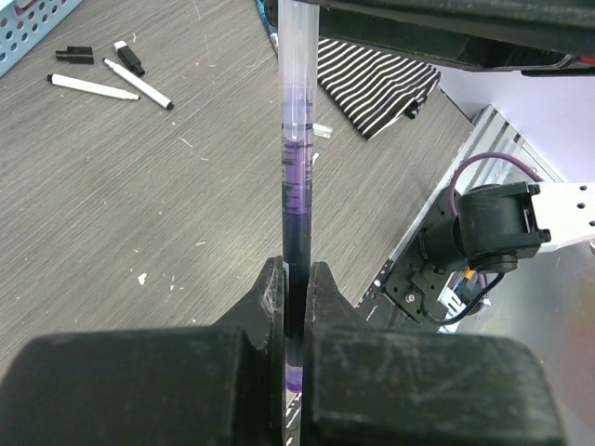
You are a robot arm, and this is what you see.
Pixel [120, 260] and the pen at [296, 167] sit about 288 mm from each other.
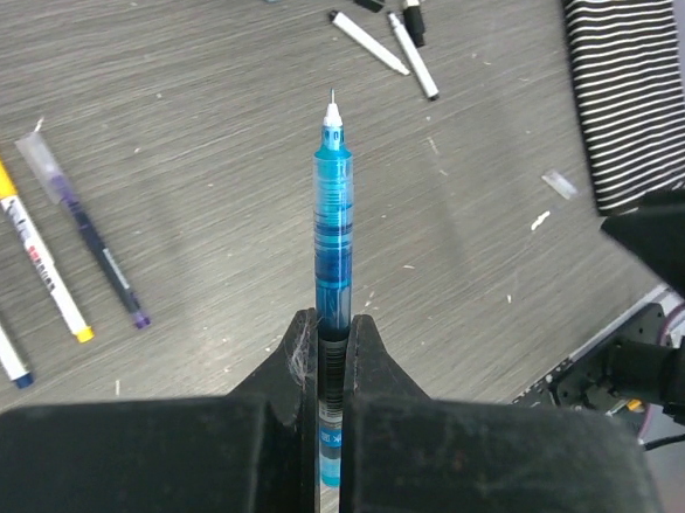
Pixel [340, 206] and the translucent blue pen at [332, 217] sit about 4 mm from each other.
